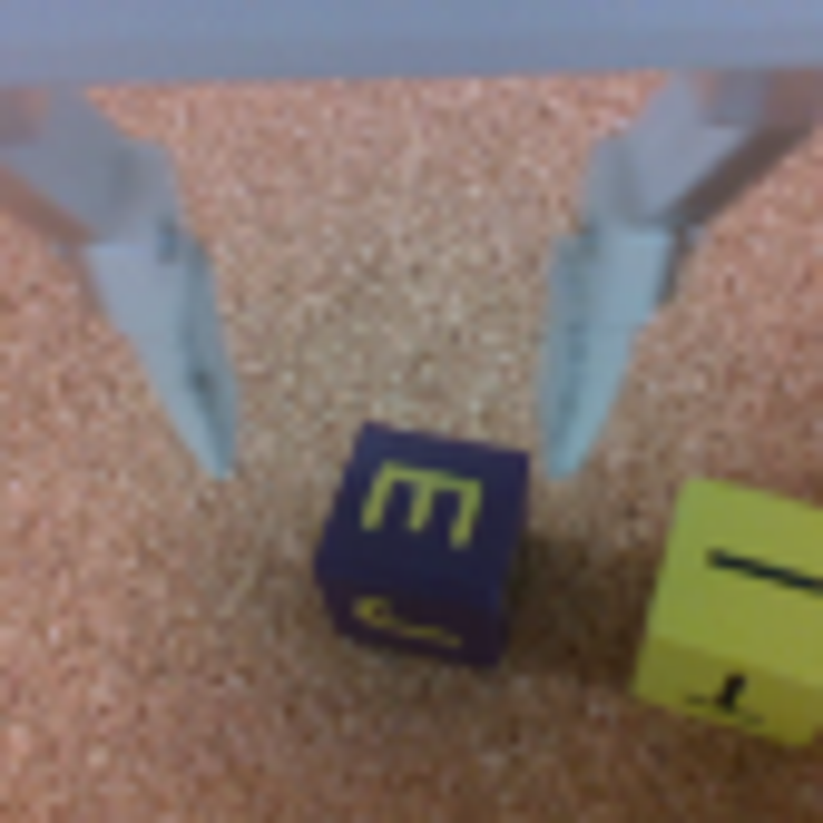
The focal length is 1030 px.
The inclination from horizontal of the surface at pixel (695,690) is 89°.
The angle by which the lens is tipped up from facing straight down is 33°.
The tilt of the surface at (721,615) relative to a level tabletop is 3°.
